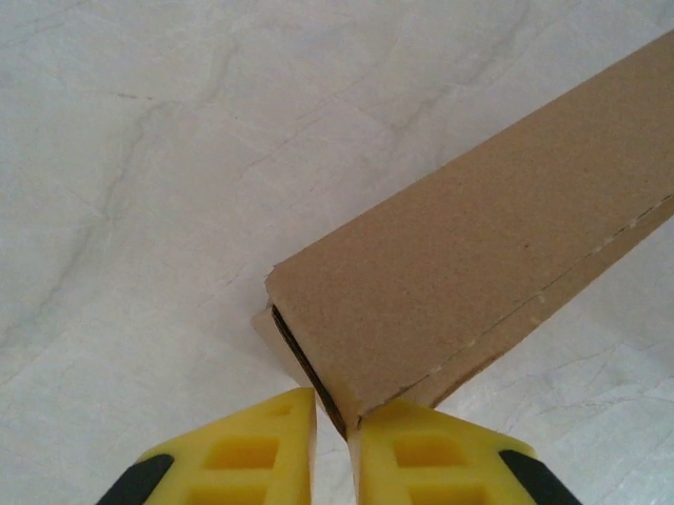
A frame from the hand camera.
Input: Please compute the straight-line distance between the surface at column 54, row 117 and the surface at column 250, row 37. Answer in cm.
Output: 11.7 centimetres
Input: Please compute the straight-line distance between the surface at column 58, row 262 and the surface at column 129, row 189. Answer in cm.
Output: 5.0 centimetres
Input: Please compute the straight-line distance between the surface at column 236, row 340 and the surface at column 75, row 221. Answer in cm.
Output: 10.3 centimetres
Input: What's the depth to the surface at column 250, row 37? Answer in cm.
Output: 24.5 centimetres
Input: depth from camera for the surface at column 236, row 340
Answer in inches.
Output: 8.7 inches
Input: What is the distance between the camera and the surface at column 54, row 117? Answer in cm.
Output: 21.4 centimetres
